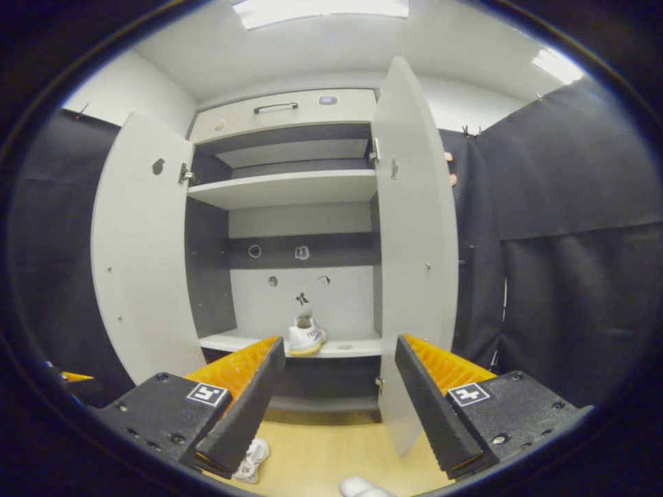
Going straight from point x=262, y=127 to the shelf shoe at x=306, y=336 covers 0.580 meters.
The depth of the shelf shoe at x=306, y=336 is 0.451 meters.
Weighing point x=445, y=332 against point x=197, y=215 for camera distance, the nearer is point x=445, y=332.
Checking point x=168, y=359 against point x=262, y=127, the one with less depth is point x=168, y=359.
The estimated distance from point x=324, y=377 to point x=197, y=215 is 0.691 meters.
Along the camera's viewing axis, point x=324, y=377 is 0.608 meters out.
